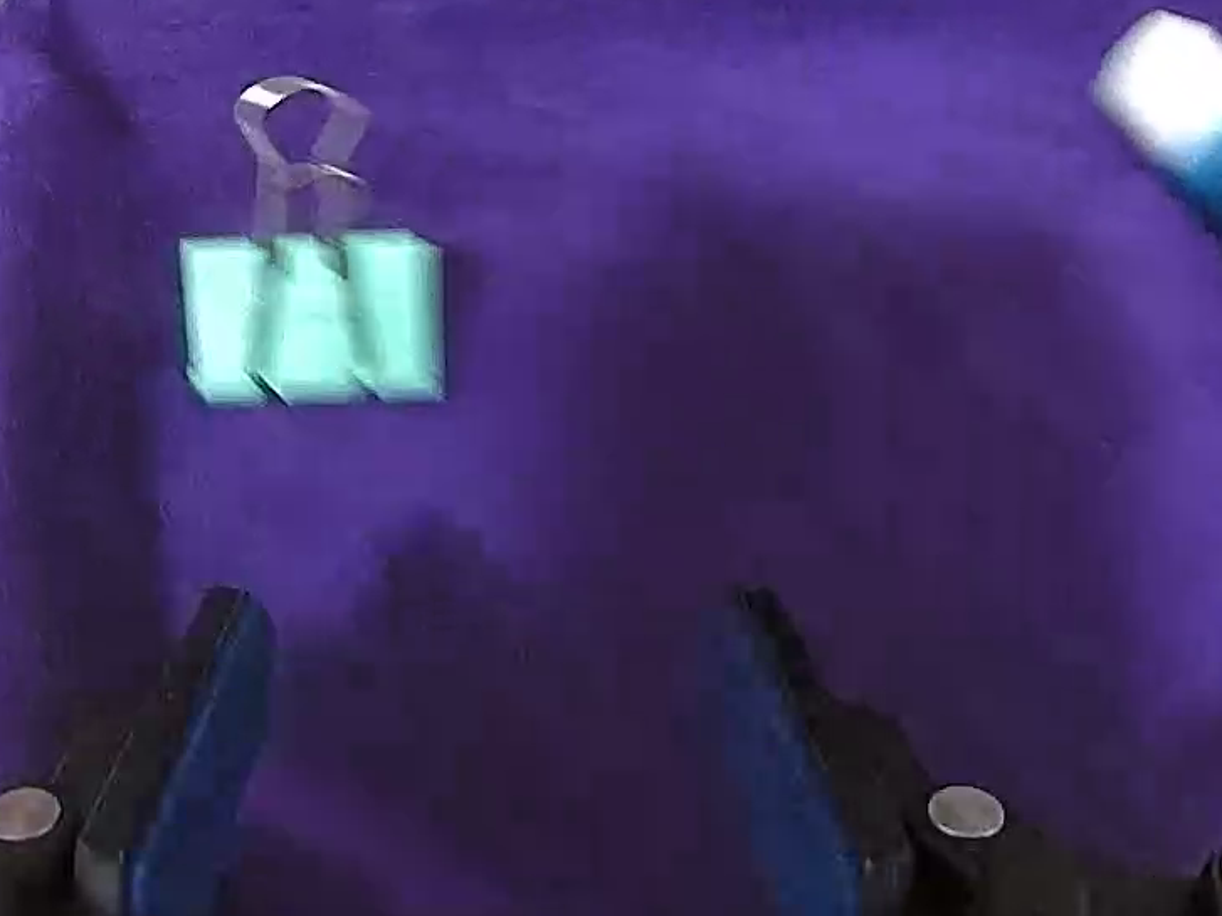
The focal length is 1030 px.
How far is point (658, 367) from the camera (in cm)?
19.0
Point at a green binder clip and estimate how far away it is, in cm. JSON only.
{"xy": [300, 316], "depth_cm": 17.5}
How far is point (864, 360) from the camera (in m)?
0.193
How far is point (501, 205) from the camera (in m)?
0.207
